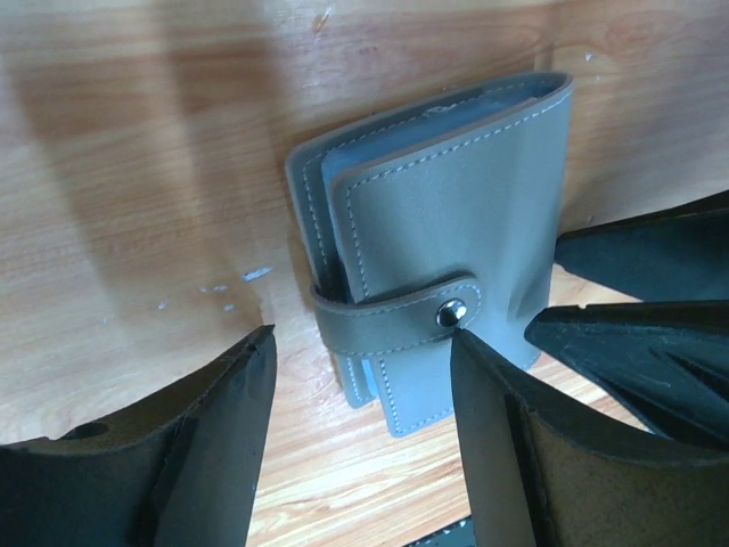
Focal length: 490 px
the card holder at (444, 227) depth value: 5.0 inches.
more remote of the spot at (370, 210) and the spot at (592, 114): The spot at (592, 114).
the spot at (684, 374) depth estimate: 5.2 inches.
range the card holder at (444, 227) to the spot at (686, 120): 4.5 inches.
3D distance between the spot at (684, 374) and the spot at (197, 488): 5.0 inches.
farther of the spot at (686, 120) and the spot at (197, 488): The spot at (686, 120).
